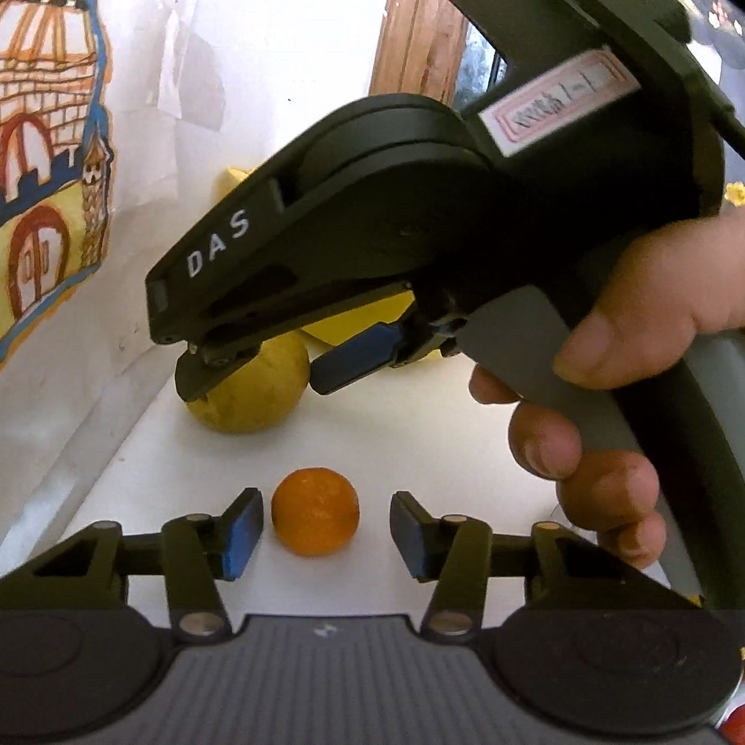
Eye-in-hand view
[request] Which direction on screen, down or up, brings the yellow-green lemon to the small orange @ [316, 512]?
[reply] down
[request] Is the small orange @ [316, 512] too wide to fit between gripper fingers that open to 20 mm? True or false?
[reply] true
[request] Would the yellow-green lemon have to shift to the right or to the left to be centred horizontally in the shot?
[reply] right
